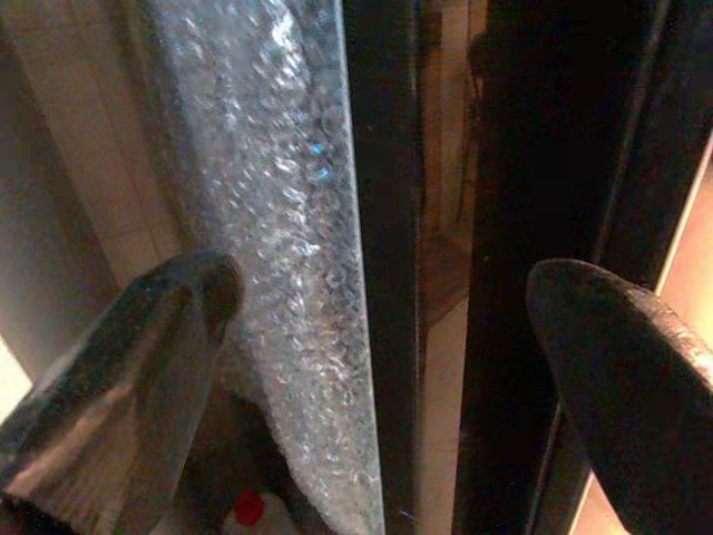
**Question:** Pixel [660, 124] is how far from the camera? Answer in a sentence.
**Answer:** That's 89 millimetres.

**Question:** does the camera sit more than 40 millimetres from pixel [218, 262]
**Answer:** yes

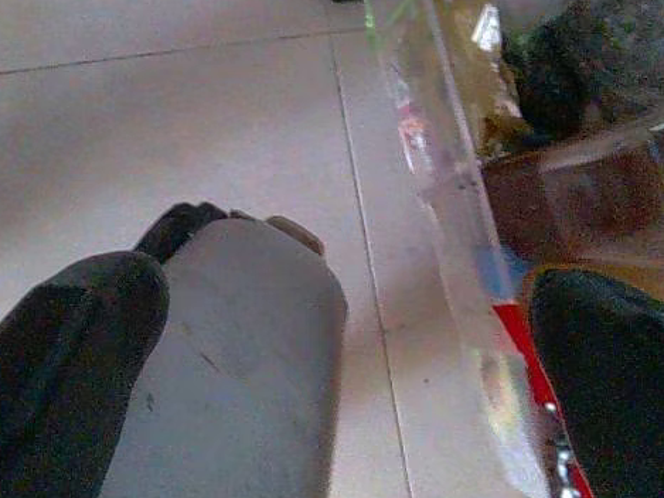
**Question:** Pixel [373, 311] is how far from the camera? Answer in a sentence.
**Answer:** That's 514 millimetres.

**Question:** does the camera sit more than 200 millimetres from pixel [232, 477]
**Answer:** no

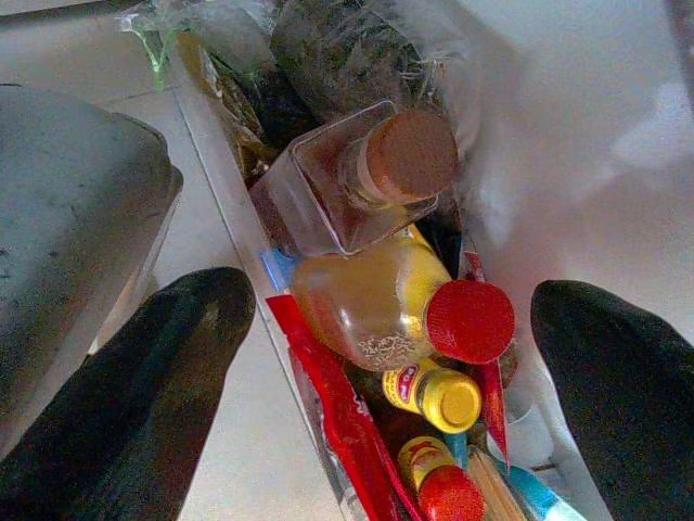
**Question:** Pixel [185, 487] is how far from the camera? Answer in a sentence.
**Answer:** That's 74 millimetres.

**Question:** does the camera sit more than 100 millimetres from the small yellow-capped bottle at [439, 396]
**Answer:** yes

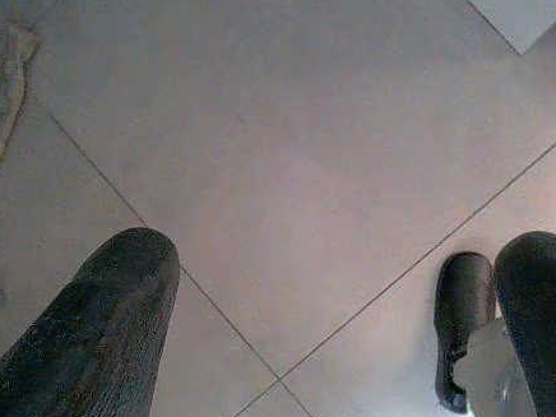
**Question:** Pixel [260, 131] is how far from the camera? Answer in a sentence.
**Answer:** That's 638 millimetres.

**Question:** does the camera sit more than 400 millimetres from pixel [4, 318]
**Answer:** yes

